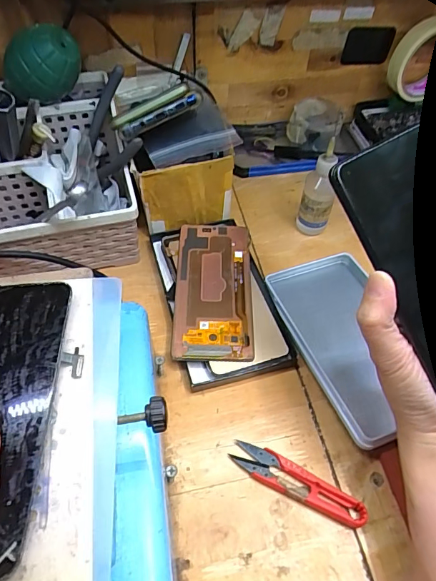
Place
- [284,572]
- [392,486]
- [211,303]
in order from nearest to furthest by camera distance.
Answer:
[284,572], [392,486], [211,303]

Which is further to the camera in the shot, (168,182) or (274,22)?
(274,22)

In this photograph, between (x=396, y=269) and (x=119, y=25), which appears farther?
(x=119, y=25)

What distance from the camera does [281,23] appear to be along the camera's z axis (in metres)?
0.445

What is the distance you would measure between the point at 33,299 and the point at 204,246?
0.720 ft

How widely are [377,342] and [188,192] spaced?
0.788 feet

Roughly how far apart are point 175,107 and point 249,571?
352 mm

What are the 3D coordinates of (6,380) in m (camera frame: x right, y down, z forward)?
(-0.105, 0.045, 0.205)

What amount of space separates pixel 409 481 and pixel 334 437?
81mm

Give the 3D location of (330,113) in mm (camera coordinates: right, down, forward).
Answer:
(147, -231, 538)

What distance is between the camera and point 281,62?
19.08 inches

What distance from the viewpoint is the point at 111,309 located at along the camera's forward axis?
235mm

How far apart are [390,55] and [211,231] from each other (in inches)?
11.98

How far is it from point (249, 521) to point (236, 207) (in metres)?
0.328

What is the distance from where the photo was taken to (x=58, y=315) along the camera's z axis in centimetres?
22.6

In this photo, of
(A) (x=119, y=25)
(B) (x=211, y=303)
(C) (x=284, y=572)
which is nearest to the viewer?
(C) (x=284, y=572)

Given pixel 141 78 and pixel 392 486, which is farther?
pixel 141 78

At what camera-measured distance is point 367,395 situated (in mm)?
330

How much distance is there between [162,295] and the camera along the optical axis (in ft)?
1.335

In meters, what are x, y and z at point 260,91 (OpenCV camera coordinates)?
(0.053, -0.248, 0.513)

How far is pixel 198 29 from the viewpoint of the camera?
0.436 metres

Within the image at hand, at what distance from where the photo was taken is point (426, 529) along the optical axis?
0.240 meters

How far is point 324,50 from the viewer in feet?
1.567
